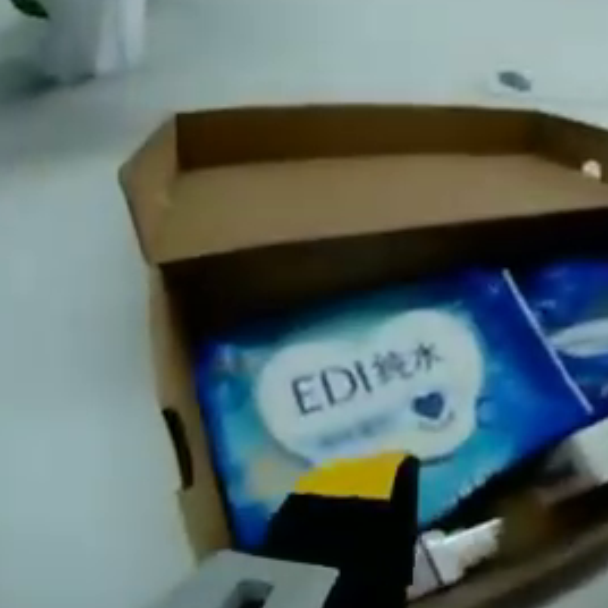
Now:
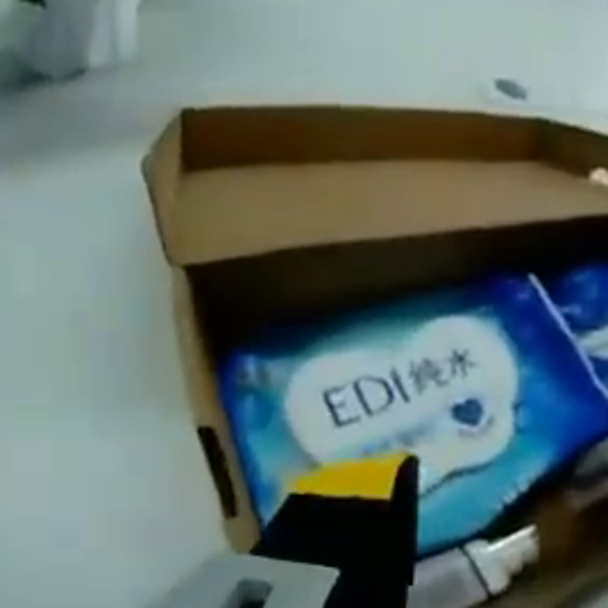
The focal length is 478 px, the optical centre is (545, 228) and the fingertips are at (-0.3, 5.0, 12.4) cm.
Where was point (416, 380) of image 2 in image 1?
[380, 371]
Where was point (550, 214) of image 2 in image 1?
[530, 209]
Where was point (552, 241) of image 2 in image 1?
[534, 236]
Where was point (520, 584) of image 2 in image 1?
[474, 577]
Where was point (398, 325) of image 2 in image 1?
[367, 318]
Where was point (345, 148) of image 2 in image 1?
[332, 145]
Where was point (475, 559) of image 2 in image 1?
[430, 549]
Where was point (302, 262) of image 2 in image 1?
[276, 258]
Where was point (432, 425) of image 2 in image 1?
[393, 416]
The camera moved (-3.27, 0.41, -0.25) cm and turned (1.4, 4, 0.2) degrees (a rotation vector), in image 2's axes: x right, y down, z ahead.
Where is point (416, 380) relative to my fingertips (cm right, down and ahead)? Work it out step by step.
In image 1: (380, 371)
Lens distortion: too large to triangulate
Estimated depth ~ 20.2 cm
Right of the camera ~ -5.8 cm
Down from the camera ~ 6.8 cm
From the fingertips = (right, down, depth) - fingertips = (-5.8, 6.8, 20.2) - (-0.3, 5.0, 12.4) = (-5.5, 1.8, 7.8) cm
Would closing now pinch that exact spot? no
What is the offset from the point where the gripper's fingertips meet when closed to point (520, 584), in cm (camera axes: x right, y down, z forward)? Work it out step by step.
In image 1: (474, 577)
Lens distortion: too large to triangulate
Estimated depth ~ 18.5 cm
Right of the camera ~ -1.2 cm
Down from the camera ~ 17.3 cm
From the fingertips = (right, down, depth) - fingertips = (-1.2, 17.3, 18.5) - (-0.3, 5.0, 12.4) = (-0.9, 12.3, 6.1) cm
Would closing now pinch that exact spot? no
